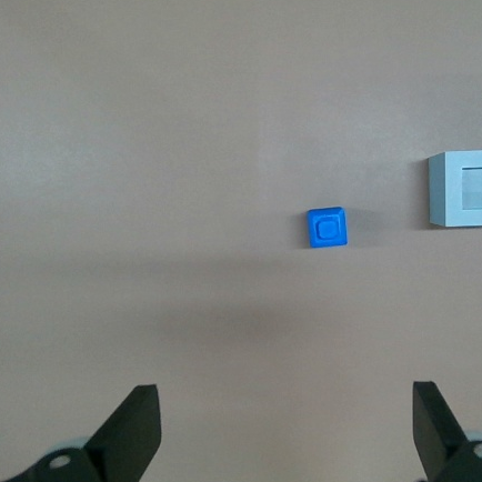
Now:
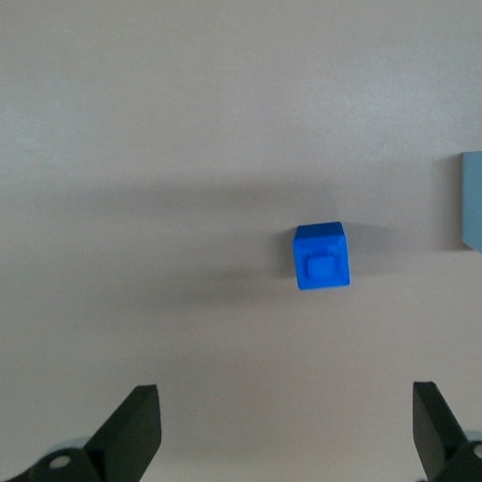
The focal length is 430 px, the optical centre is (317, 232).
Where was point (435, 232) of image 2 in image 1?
[410, 215]
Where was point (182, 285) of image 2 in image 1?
[223, 254]
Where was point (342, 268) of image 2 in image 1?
[342, 231]
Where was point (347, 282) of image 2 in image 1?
[345, 242]
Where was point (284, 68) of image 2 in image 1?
[303, 98]
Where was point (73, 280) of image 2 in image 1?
[142, 249]
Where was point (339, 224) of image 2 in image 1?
[340, 207]
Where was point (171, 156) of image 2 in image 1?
[220, 157]
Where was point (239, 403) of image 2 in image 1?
[262, 348]
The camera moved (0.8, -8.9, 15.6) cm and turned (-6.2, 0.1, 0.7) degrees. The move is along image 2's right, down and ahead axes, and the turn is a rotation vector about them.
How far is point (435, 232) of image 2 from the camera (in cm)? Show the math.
In image 1: (410, 215)
Lens distortion: small
Corrected for the turn = (410, 215) rotated by (6.2, -0.1, -0.7) degrees = (410, 167)
Disparity in y = 167 − 232 = -65 px
Pixels from centre = 167 − 232 = -65 px
Depth = (focal length × move down − pixels from centre × move ahead) ÷ disparity = (430 × (-8.9) − (-65) × 15.6) ÷ (-65) = (-3827 − (-1014)) ÷ (-65) = -2813 ÷ (-65) = 43.3 cm
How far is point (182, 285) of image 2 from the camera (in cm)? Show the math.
In image 1: (223, 254)
Lens distortion: small
Corrected for the turn = (223, 254) rotated by (6.2, -0.1, -0.7) degrees = (222, 209)
Disparity in y = 209 − 285 = -76 px
Pixels from centre = 209 − 232 = -23 px
Depth = (focal length × move down − pixels from centre × move ahead) ÷ disparity = (430 × (-8.9) − (-23) × 15.6) ÷ (-76) = (-3827 − (-358.8)) ÷ (-76) = -3468.2 ÷ (-76) = 45.6 cm
